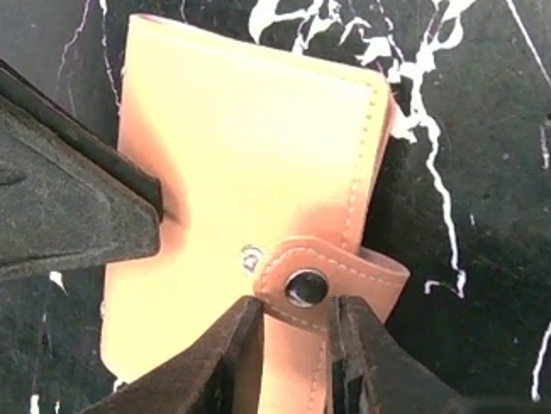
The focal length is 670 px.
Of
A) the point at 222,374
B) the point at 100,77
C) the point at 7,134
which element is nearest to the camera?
the point at 222,374

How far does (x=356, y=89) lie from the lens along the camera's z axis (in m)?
0.147

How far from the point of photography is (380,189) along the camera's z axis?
0.549ft

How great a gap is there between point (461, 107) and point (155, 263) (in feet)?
0.301

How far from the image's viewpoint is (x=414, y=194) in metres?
0.163

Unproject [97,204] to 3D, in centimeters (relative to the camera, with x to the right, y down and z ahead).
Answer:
(-4.1, 0.0, 15.8)

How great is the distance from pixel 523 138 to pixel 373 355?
0.228 ft

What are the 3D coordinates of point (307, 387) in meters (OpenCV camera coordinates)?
(0.008, 0.046, 0.170)

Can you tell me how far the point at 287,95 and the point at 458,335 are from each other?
73 millimetres

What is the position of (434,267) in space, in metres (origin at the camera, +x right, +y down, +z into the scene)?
(0.040, 0.015, 0.164)

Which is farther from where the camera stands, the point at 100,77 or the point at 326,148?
the point at 100,77

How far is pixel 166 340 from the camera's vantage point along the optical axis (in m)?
0.188

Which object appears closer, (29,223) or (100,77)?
(29,223)

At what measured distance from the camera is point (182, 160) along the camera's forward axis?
0.569 ft

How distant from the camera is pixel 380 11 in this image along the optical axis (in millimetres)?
158

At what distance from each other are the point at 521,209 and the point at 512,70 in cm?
3.2

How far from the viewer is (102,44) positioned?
0.663ft

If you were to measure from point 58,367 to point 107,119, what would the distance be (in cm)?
9.6

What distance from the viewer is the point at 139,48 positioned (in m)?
0.172

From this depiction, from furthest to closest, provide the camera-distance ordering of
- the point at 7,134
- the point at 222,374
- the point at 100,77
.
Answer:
the point at 100,77, the point at 7,134, the point at 222,374

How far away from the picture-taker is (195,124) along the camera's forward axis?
0.168 m

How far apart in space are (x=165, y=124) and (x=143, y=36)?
2.2 centimetres

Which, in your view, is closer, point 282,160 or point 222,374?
point 222,374
